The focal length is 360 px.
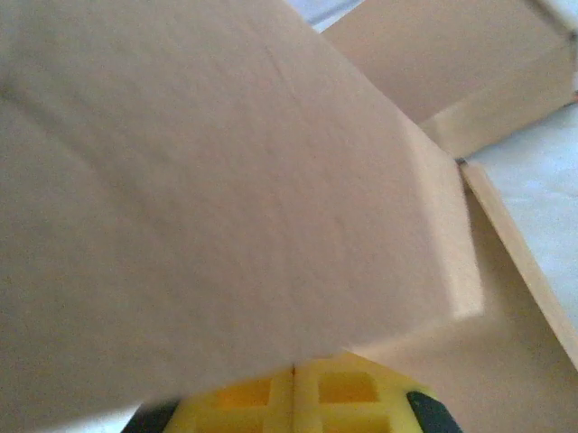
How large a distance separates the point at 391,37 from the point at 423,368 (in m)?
0.229

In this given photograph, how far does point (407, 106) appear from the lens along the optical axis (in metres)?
0.227

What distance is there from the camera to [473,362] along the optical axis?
0.644 ft

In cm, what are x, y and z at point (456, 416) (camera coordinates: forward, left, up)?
(19.1, -9.1, -10.7)

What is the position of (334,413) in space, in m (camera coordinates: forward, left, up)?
(0.058, -0.008, -0.032)

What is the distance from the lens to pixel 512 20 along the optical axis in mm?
206

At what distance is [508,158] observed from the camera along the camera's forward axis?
234 millimetres

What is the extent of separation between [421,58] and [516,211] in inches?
4.60

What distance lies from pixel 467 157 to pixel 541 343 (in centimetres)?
12.7

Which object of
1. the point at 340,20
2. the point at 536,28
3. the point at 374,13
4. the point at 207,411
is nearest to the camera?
the point at 207,411

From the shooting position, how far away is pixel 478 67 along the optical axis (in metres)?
0.208

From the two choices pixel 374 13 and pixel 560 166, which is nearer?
pixel 560 166

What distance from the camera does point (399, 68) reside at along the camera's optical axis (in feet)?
0.800

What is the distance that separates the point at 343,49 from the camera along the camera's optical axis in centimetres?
28.8

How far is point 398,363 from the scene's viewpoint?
217 mm

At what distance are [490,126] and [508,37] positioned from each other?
51 mm

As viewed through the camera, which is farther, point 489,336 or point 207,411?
point 489,336
